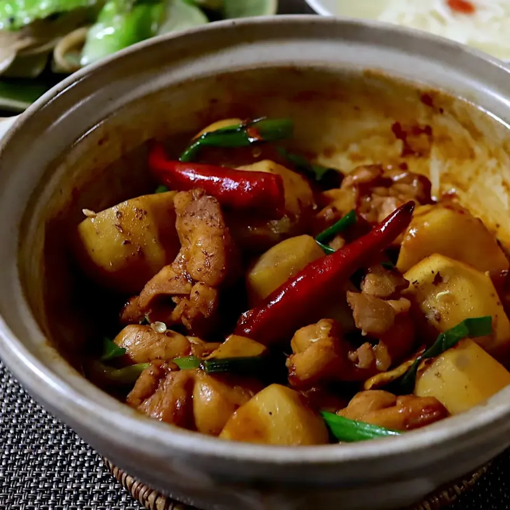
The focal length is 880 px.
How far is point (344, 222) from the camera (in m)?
0.357
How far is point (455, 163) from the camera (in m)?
0.390
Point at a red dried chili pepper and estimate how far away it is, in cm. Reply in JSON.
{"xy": [318, 284], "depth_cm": 32.3}
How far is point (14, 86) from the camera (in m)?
0.511
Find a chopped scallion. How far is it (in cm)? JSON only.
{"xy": [241, 135], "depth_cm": 37.9}
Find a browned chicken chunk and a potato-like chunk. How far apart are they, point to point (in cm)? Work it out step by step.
Browned chicken chunk: pixel (189, 269), depth ≈ 33.0 cm
Potato-like chunk: pixel (277, 420), depth ≈ 28.6 cm
Difference across the image ≈ 5.8 cm
Depth difference = 33.0 − 28.6 = 4.4 cm
Distance = √(difference across the image² + depth difference²) = √(5.8² + 4.4²) = 7.3 cm
